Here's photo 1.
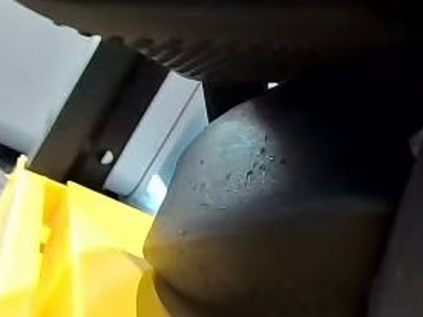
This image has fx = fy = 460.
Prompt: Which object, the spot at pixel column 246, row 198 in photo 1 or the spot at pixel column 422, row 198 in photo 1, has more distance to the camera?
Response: The spot at pixel column 246, row 198 in photo 1.

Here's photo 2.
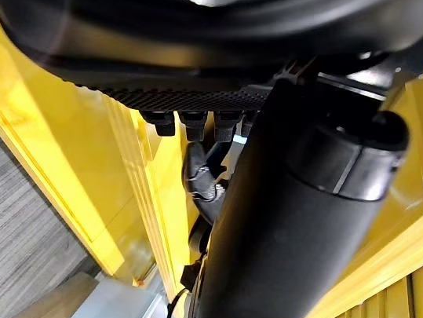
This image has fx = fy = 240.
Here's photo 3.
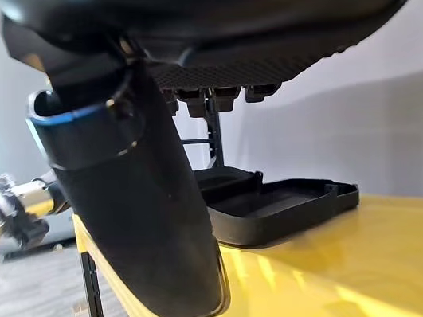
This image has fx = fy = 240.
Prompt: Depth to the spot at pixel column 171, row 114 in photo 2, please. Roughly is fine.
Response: ~0.14 metres.

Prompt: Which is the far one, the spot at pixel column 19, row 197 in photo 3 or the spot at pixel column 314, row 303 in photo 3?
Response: The spot at pixel column 19, row 197 in photo 3.

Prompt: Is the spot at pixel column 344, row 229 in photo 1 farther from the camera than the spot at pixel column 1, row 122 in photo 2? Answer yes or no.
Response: No.

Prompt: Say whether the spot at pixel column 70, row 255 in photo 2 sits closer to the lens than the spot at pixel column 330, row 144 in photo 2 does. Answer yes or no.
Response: No.

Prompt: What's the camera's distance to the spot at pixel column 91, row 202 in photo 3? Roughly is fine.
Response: ~0.06 metres.

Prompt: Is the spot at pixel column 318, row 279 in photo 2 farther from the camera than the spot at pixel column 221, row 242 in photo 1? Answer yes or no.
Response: No.

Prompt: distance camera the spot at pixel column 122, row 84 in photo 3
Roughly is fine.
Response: ~0.05 metres.

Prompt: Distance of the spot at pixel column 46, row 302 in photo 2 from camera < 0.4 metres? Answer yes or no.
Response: No.

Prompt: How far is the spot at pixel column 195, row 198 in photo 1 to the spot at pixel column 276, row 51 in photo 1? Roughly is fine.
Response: ~0.04 metres.

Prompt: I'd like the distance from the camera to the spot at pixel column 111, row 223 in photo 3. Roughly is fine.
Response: ~0.06 metres.

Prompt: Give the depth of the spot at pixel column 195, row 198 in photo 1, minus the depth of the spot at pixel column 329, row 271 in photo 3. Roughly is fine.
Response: -0.06 metres.

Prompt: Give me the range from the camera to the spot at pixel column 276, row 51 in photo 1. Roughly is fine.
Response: ~0.07 metres.

